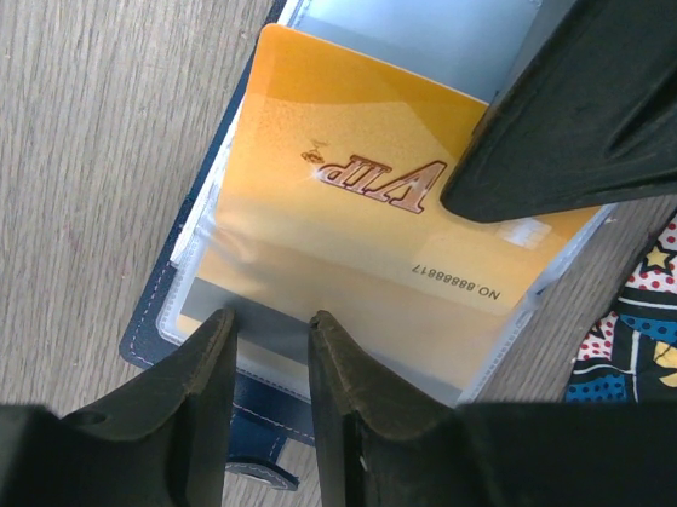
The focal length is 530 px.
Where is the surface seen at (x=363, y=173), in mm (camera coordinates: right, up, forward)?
(6, 19, 129)

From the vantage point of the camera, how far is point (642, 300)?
0.504 feet

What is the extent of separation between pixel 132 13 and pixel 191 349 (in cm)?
8.7

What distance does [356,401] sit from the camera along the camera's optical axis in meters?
0.08

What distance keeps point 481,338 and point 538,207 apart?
0.154 ft

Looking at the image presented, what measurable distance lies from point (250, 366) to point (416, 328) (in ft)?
0.17

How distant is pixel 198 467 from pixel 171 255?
83mm

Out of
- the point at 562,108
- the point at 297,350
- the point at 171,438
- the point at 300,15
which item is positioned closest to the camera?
the point at 171,438

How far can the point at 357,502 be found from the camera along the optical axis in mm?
64

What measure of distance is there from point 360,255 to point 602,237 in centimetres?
7.0

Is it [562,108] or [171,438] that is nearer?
[171,438]

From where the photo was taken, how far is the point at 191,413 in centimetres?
7.6

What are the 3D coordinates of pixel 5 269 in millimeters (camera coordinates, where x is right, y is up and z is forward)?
(-102, -5, 149)

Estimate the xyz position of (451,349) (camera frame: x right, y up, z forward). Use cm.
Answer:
(3.2, -2.7, 15.4)

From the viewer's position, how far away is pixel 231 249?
14.2 cm

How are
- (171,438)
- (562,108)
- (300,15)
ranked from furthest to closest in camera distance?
(300,15)
(562,108)
(171,438)

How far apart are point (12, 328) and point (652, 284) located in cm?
18.9

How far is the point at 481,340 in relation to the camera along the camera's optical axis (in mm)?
153

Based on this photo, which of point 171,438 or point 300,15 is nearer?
point 171,438

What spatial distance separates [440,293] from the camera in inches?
5.81

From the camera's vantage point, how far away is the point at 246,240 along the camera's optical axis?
0.14 metres

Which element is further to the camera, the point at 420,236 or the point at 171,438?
the point at 420,236

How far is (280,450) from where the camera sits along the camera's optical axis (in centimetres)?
17.0
